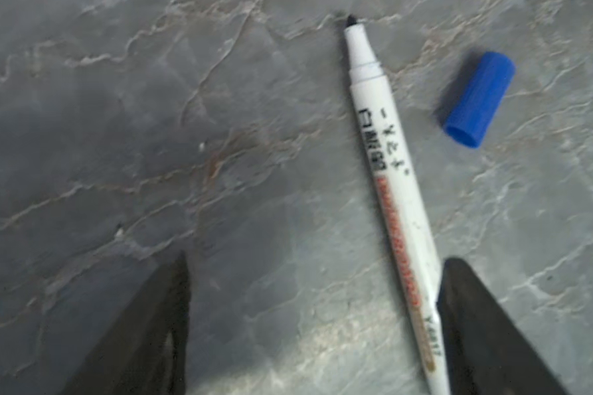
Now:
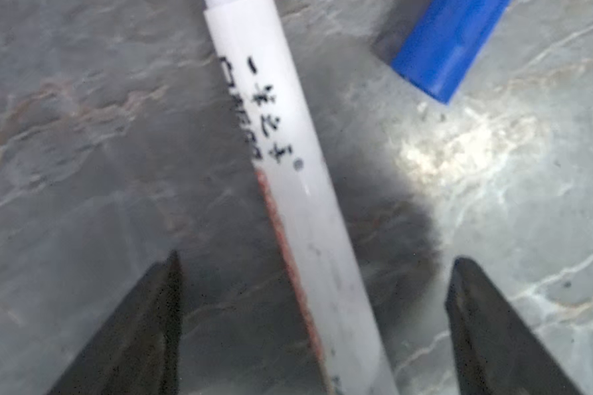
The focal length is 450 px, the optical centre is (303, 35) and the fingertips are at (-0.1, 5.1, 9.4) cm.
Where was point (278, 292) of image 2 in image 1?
[381, 271]
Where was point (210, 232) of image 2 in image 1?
[340, 228]
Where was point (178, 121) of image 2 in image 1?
[325, 152]
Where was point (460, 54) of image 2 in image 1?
[483, 118]
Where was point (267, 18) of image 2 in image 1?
[387, 90]
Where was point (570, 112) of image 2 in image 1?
[537, 164]
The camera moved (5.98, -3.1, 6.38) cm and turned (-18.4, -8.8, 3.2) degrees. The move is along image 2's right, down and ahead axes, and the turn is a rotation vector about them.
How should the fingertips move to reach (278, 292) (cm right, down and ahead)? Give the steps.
Match in image 1: (381, 271)
Lens distortion: small
Corrected for the turn = (381, 271) rotated by (18.4, 8.8, -3.2) degrees = (452, 108)
Parallax in y = 108 - 292 = -184 px
Pixels from centre = 108 - 35 = 73 px
Depth = (focal length * move down - pixels from centre * move ahead) / parallax = (450 * (-3.1) - 73 * 6.38) / (-184) = (-1395 - 465.74) / (-184) = -1860.74 / (-184) = 10.1 cm
Right of the camera ~ -0.6 cm
Down from the camera ~ 5.4 cm
From the fingertips = (right, down, depth) - fingertips = (-0.6, 5.4, 10.1) - (-0.1, 5.1, 9.4) = (-0.5, 0.3, 0.7) cm
Is that point where the fingertips would close? maybe
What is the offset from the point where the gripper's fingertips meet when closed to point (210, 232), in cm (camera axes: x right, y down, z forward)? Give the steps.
Match in image 1: (340, 228)
Lens distortion: small
Corrected for the turn = (340, 228) rotated by (18.4, 8.8, -3.2) degrees = (412, 71)
Parallax in x = 412 - 210 = 202 px
Pixels from centre = 412 - 303 = 109 px
Depth = (focal length * move right - pixels from centre * move ahead) / parallax = (450 * 5.98 - 109 * 6.38) / 202 = (2691 - 695.42) / 202 = 1995.58 / 202 = 9.9 cm
Right of the camera ~ -2.0 cm
Down from the camera ~ 4.1 cm
From the fingertips = (right, down, depth) - fingertips = (-2.0, 4.1, 9.9) - (-0.1, 5.1, 9.4) = (-1.9, -1.0, 0.5) cm
Is that point where the fingertips would close? maybe
